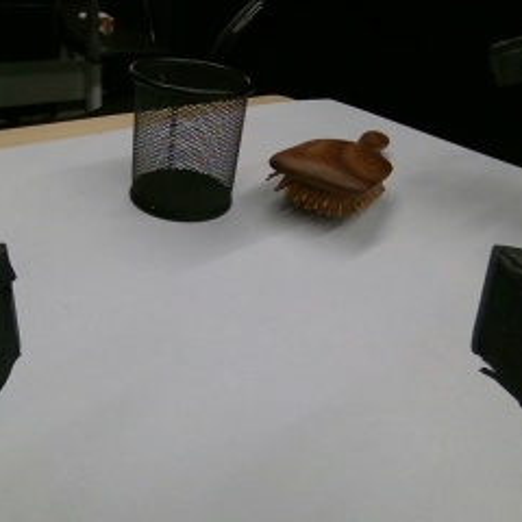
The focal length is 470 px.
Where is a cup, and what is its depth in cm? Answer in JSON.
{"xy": [190, 92], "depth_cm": 29.9}
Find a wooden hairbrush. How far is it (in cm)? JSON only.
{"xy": [336, 170], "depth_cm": 34.5}
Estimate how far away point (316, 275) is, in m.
0.320
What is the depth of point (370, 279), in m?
0.323
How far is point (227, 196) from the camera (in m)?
0.370
